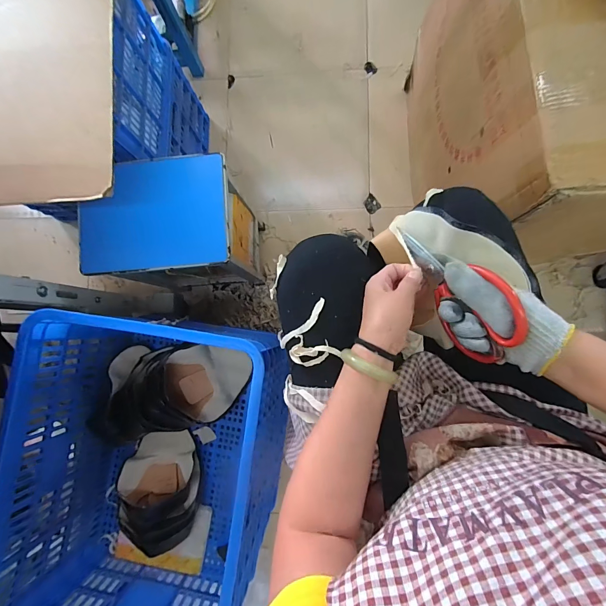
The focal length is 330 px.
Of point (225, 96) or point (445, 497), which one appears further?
point (225, 96)

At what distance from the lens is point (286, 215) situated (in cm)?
110.5

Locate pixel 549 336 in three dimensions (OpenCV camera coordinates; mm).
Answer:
(228, 31, 300)

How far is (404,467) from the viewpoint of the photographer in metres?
0.369

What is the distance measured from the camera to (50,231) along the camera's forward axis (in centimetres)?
116.9

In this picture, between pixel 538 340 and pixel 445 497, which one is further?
pixel 538 340

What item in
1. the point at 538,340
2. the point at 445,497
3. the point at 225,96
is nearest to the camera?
the point at 445,497

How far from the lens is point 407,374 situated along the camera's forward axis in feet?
1.363

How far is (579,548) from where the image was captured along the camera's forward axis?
0.169m

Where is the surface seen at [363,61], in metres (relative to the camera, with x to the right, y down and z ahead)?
(0.207, -0.826, 1.111)

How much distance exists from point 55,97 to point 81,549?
91.4 centimetres

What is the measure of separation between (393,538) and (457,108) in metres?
0.766

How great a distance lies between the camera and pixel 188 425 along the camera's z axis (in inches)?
28.74

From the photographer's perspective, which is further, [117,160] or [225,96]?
[225,96]

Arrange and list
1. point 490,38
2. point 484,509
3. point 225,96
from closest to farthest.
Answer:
point 484,509
point 490,38
point 225,96

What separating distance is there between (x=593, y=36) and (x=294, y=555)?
73.6cm

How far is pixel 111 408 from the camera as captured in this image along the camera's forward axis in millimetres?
706

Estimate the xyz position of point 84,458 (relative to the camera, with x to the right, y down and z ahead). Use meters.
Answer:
(-0.488, 0.347, 0.726)

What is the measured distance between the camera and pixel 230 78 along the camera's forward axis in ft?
3.792

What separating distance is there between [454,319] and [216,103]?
1.184 m

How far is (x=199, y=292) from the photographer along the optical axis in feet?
3.782

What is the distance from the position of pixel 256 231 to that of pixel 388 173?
491 mm

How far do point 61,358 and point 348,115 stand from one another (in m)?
1.077
